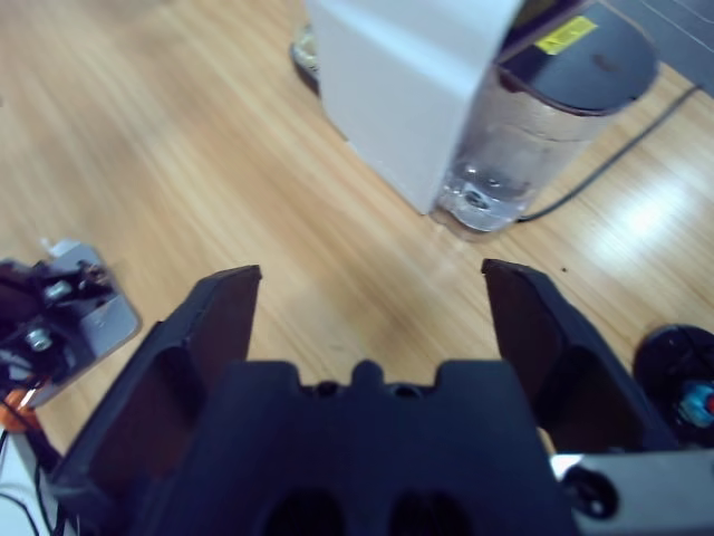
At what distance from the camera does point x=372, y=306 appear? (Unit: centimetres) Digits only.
30.8

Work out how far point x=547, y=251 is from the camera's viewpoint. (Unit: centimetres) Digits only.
33.2

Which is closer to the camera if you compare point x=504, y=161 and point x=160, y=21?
point x=504, y=161

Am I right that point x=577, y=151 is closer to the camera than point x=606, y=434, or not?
No

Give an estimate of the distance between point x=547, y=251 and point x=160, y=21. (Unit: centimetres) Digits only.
55.3

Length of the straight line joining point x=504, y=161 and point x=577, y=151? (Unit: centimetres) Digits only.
4.3

